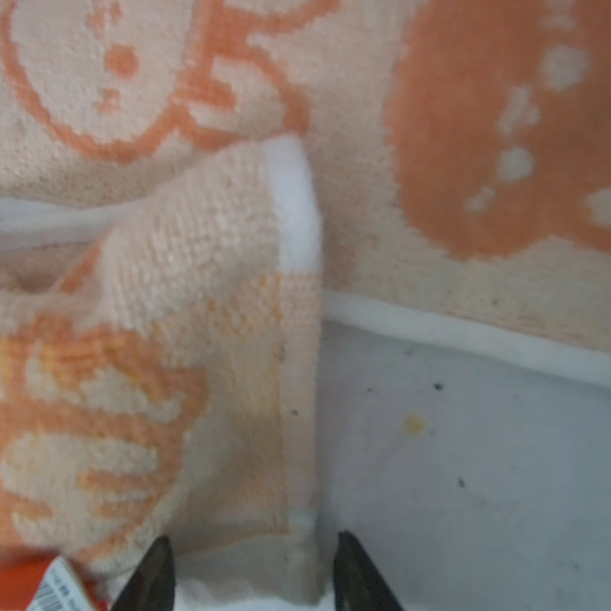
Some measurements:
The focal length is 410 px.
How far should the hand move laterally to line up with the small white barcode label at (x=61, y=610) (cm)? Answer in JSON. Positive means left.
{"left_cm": 4.2}

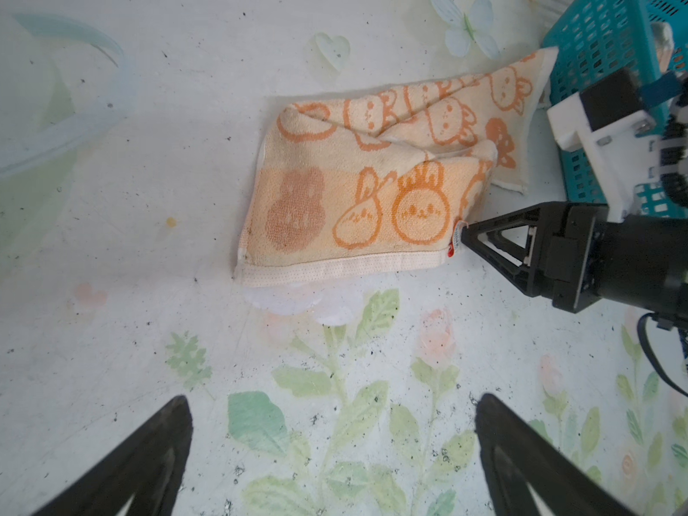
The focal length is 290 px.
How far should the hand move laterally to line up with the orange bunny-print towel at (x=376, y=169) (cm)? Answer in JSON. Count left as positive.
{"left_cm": -3.6}

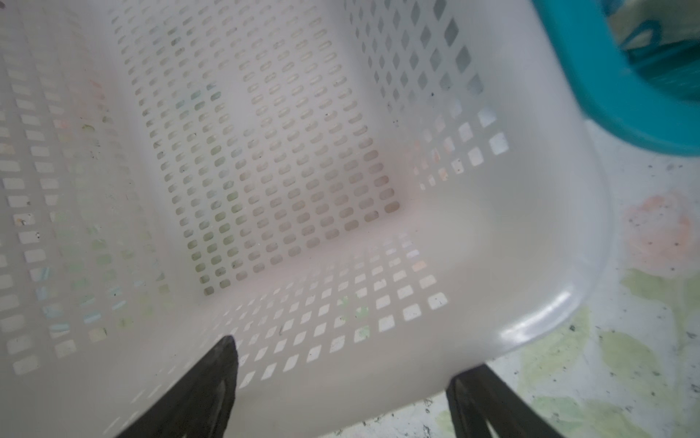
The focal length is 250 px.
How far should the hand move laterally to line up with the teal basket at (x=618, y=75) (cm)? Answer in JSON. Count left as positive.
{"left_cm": -7.8}

